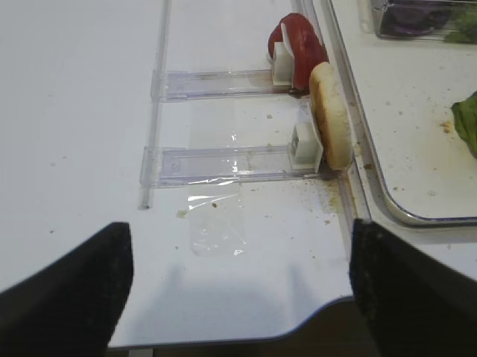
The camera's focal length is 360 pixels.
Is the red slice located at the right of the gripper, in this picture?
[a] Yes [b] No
a
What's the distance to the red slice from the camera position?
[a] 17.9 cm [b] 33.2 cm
b
